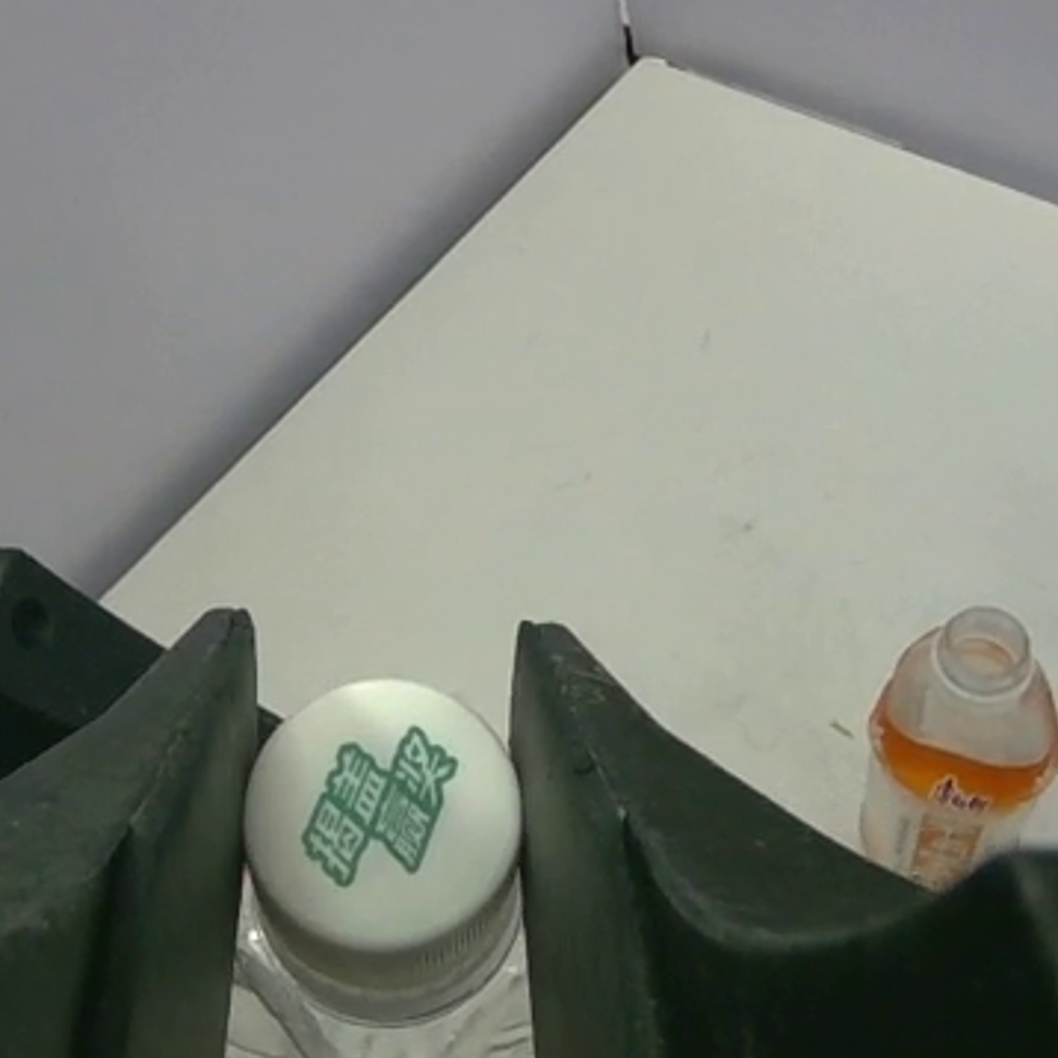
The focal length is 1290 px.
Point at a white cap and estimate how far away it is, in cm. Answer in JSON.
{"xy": [385, 790], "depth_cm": 12.3}
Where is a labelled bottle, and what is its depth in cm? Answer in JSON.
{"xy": [967, 716], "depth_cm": 41.8}
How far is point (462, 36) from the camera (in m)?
0.81
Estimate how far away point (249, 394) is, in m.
0.81
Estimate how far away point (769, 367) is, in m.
0.75
